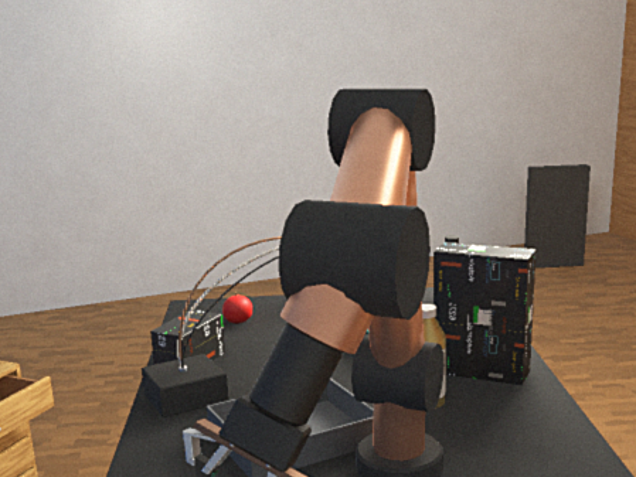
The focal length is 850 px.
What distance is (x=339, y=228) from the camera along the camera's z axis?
2.162ft

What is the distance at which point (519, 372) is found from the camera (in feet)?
4.53

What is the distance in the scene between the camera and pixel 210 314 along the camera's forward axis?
5.094 feet

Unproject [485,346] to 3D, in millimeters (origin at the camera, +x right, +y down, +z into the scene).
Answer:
(279, 179, 1396)

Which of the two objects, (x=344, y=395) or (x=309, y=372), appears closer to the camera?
(x=309, y=372)

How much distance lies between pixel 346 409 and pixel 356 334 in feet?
2.14

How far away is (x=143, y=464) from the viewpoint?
1.18m

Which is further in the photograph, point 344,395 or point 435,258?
point 435,258

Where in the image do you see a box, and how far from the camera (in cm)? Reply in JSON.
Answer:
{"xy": [485, 310], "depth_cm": 138.1}

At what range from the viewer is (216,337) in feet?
5.07

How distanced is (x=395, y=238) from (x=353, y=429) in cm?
60.8

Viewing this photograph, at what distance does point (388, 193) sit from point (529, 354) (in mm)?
770

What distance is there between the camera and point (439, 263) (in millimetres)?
1396

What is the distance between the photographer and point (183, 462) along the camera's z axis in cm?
118.2

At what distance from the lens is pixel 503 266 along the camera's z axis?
4.428 feet

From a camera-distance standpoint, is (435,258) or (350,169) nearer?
(350,169)

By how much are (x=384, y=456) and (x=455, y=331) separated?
36.8cm

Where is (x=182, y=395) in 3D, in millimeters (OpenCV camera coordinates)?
(-215, 248, 1328)
